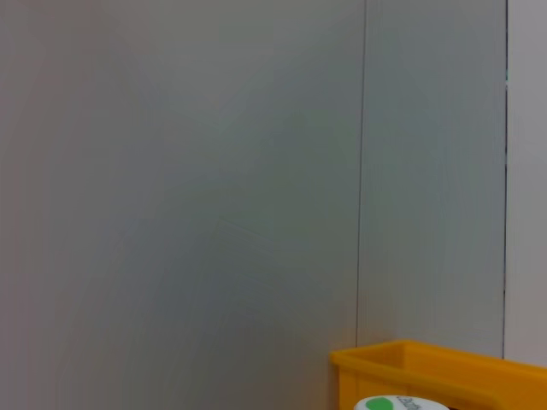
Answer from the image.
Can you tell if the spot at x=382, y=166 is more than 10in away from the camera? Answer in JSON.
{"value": true}
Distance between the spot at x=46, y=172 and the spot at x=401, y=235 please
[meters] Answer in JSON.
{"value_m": 0.448}
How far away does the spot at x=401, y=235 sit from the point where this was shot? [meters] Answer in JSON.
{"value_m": 0.668}
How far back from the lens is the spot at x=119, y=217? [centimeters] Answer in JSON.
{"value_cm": 40.1}
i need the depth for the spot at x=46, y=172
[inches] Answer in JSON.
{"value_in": 14.4}
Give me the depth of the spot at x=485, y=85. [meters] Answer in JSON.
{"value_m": 0.828}
